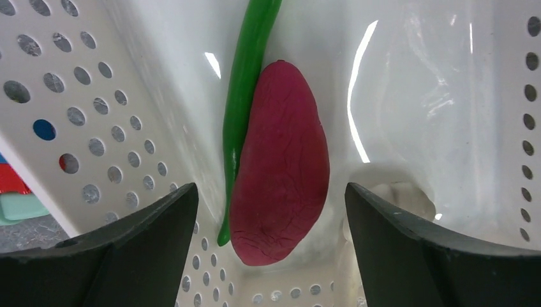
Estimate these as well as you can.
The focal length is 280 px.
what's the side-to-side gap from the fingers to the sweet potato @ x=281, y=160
5 mm right
